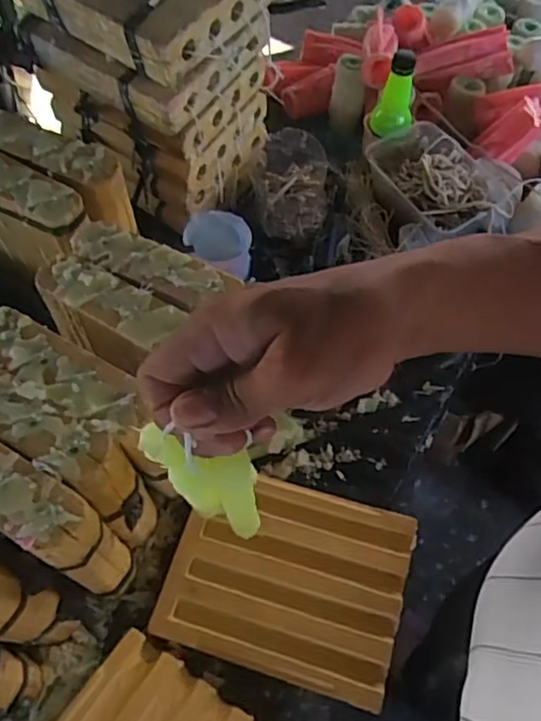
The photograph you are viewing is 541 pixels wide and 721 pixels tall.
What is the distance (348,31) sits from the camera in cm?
107.6

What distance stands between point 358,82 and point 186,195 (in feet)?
1.185

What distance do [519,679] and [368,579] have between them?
31.9 centimetres

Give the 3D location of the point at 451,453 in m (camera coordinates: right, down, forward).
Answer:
(0.419, 0.212, 1.423)

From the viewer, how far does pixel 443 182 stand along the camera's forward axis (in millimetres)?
736

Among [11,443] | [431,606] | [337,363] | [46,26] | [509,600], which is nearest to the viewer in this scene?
[337,363]

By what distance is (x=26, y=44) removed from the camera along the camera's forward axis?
2.282 ft

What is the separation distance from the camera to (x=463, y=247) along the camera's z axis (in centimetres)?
30.3

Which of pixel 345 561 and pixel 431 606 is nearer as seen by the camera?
pixel 345 561

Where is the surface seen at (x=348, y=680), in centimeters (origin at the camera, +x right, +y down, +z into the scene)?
(6.9, 27.7, 55.6)

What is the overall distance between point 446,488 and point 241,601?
0.994 meters

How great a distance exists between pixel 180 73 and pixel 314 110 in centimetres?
42.1

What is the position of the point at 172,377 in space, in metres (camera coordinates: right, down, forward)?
(-0.044, 0.007, 0.285)

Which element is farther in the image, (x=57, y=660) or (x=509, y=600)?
(x=57, y=660)

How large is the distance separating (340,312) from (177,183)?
0.540 meters

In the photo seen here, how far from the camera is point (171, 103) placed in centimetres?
63.1

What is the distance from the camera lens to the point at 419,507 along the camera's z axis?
4.710 ft

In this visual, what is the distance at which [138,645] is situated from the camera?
576 millimetres

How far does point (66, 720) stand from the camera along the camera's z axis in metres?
0.533

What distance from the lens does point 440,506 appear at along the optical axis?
1.439 metres

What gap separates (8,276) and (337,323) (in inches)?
26.47

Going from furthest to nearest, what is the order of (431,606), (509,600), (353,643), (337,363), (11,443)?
(431,606)
(353,643)
(11,443)
(509,600)
(337,363)
